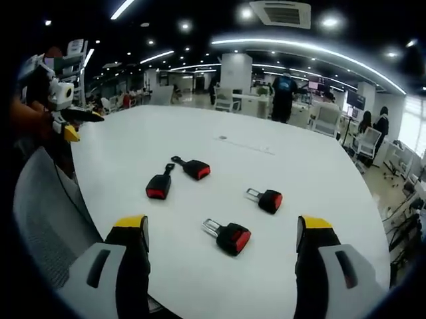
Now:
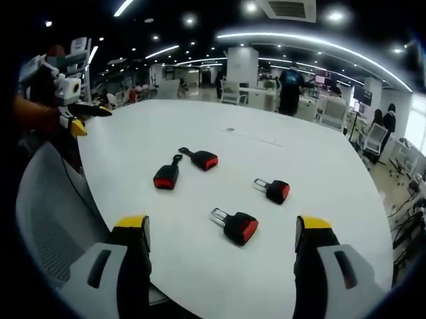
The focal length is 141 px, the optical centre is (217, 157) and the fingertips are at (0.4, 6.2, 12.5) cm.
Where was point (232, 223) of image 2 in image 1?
[225, 234]
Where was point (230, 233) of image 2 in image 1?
[222, 244]
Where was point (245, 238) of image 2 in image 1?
[238, 249]
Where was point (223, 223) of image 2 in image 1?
[215, 234]
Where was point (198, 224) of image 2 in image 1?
[191, 235]
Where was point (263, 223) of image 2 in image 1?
[255, 234]
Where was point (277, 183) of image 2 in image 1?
[269, 193]
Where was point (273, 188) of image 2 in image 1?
[266, 198]
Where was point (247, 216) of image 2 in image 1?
[240, 227]
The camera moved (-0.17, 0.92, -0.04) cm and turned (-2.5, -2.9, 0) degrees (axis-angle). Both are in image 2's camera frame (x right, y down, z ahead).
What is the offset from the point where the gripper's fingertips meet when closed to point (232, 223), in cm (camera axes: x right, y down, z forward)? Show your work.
Same point in image 1: (225, 234)
Lens distortion: too large to triangulate
Estimated depth ≈ 22.2 cm
Right of the camera ≈ 2.6 cm
Down from the camera ≈ 11.3 cm
Offset = (right, down, depth) - fingertips = (2.6, 11.3, 22.2) - (0.4, 6.2, 12.5) = (2.2, 5.1, 9.7) cm
If I closed now, would that point be between the fingertips? no
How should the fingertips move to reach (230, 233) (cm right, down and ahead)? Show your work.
Same point in image 1: (222, 244)
Lens distortion: too large to triangulate
Estimated depth ≈ 21.1 cm
Right of the camera ≈ 2.2 cm
Down from the camera ≈ 12.7 cm
Offset = (right, down, depth) - fingertips = (2.2, 12.7, 21.1) - (0.4, 6.2, 12.5) = (1.8, 6.5, 8.6) cm
If I closed now, would that point be between the fingertips? no
